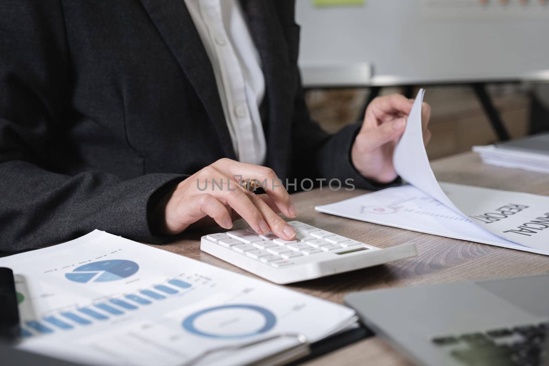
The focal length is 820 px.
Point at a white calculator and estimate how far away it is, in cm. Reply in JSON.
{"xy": [299, 252], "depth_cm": 72.1}
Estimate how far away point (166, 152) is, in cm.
107.2
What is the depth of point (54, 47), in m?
0.978
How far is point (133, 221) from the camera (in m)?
0.807
